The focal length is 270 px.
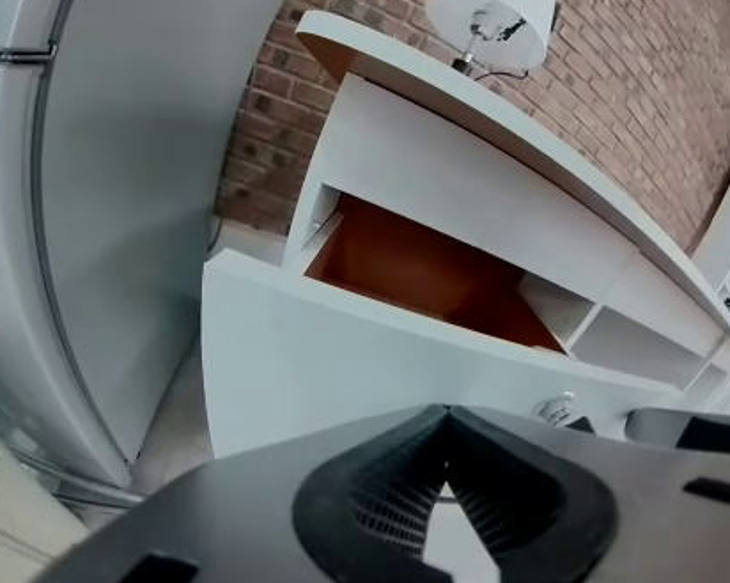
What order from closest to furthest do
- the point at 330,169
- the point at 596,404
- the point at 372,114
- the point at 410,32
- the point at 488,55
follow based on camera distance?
1. the point at 596,404
2. the point at 372,114
3. the point at 330,169
4. the point at 488,55
5. the point at 410,32

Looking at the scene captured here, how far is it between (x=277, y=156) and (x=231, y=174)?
13.8 cm

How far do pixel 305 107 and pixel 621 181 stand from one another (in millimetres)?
1122

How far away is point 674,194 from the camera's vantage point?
2.162ft

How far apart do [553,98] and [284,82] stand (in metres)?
0.759

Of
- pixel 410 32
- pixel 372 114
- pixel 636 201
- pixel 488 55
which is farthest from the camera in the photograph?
pixel 636 201

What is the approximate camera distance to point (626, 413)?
107mm

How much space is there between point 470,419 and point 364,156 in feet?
0.571

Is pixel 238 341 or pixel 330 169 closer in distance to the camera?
pixel 238 341

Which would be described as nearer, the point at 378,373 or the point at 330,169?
the point at 378,373

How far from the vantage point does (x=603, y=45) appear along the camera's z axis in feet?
1.360

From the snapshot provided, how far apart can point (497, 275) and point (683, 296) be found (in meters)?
0.307

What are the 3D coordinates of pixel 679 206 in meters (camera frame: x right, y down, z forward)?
(1.500, -0.410, 0.686)

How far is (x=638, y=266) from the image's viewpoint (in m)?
0.201

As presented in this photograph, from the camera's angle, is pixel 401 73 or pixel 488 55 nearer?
pixel 401 73

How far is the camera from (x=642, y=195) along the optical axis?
2.240ft

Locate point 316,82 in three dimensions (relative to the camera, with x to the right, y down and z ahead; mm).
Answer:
(-148, -504, 566)

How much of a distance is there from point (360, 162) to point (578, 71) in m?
0.902

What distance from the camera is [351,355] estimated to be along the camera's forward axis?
108mm

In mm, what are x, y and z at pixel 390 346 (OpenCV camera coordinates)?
(9, 21, 104)

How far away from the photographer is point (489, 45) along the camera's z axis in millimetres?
328

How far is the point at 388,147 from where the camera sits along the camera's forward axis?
0.569ft

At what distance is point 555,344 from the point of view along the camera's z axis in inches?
9.96
